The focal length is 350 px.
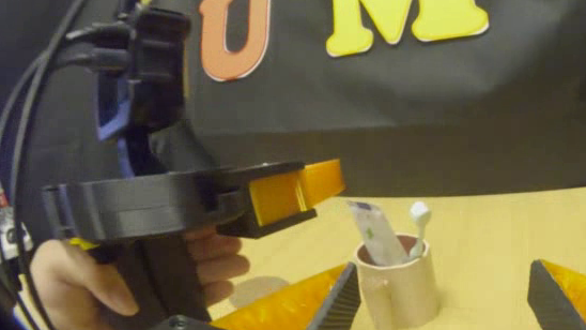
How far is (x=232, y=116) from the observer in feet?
3.054

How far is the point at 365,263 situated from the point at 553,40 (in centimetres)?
50.4

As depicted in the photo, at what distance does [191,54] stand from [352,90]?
600 mm

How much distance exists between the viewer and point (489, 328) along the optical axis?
0.265 metres

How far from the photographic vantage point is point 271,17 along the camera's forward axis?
80.2 cm

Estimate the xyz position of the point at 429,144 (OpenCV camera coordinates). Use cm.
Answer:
(26.6, -4.5, 62.9)

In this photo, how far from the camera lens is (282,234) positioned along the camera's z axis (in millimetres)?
651

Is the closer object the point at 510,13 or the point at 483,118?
the point at 510,13

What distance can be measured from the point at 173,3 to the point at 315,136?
0.797 meters

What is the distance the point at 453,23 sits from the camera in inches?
20.71

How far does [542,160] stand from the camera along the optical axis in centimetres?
50.7

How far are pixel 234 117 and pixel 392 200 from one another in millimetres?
490

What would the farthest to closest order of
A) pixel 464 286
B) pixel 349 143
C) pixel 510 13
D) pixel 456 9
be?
1. pixel 349 143
2. pixel 456 9
3. pixel 510 13
4. pixel 464 286

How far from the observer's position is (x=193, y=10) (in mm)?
997

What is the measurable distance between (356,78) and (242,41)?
0.379 m

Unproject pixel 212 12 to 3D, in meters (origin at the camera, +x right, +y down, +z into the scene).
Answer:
(-0.291, -0.487, 0.939)

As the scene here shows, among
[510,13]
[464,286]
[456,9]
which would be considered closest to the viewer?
[464,286]

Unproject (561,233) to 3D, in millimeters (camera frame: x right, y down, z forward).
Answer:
(366, 129, 370)

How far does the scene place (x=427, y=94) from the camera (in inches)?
23.44

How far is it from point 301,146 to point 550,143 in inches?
21.33

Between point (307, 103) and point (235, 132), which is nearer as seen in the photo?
point (307, 103)

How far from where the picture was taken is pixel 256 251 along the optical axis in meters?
0.597

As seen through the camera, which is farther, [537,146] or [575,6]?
[537,146]
